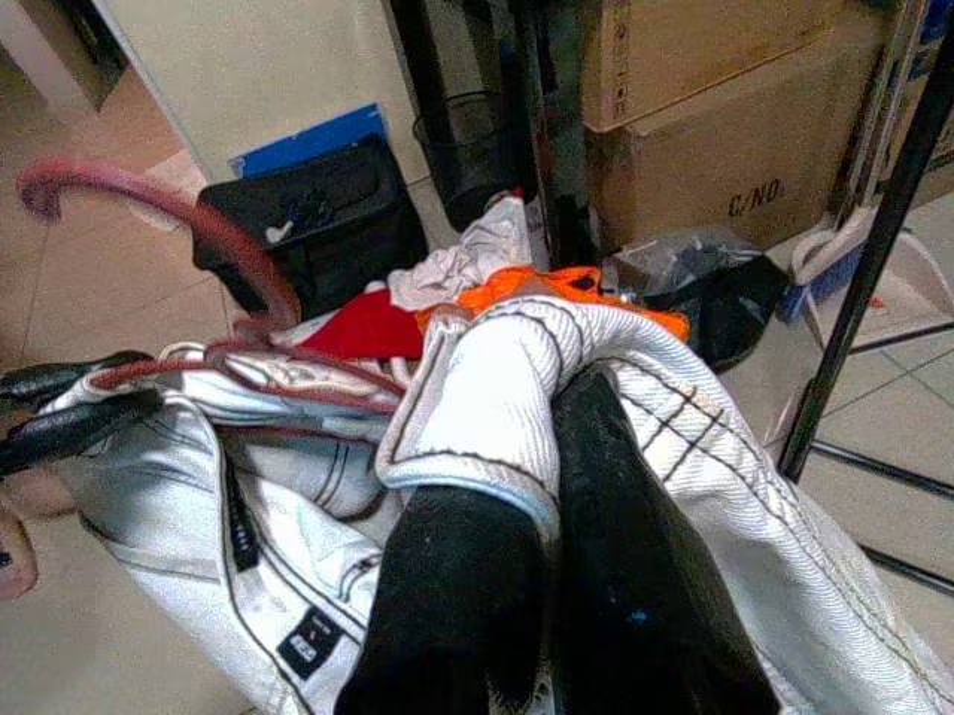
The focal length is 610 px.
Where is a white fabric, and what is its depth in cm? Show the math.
Position in the image: (495, 242)
Edge pixels: (391, 292), (526, 226)
Size in the image = √((526 − 391)² + (292 − 226)²) = 150 px
True size ≈ 29.7 cm
Depth = focal length × true size ÷ size in the image = 610 × 29.7 ÷ 150 = 120.8 cm
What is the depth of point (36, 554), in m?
1.18
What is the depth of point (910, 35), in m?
0.84
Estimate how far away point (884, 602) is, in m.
0.12
